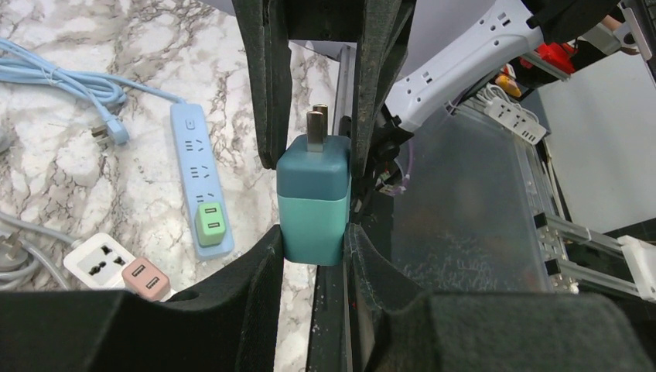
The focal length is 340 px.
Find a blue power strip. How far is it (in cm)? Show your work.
Location: (201, 185)
Endpoints: (182, 183), (217, 175)
Apparent size = sqrt((217 - 182)^2 + (183 - 175)^2) = 36 px
Actual size ≈ 4.4 cm
Distance = focal length * actual size / apparent size = 340 * 4.4 / 36 = 41.6 cm
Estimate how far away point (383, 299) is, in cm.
7.0
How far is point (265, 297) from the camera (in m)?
0.091
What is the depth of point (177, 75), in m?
0.536
